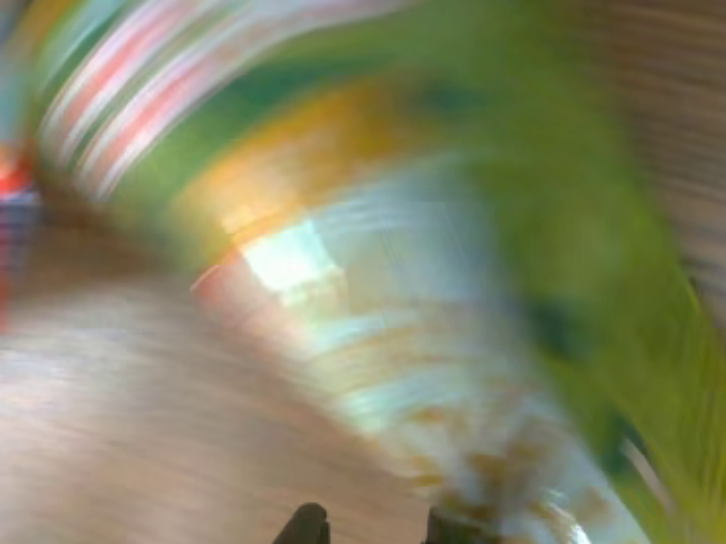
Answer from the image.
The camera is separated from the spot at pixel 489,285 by 0.102m.
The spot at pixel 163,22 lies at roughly 0.102m from the camera.
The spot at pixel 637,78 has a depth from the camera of 0.097m.
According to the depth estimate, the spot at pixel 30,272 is 0.153m from the camera.
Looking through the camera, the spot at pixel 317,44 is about 0.097m away.
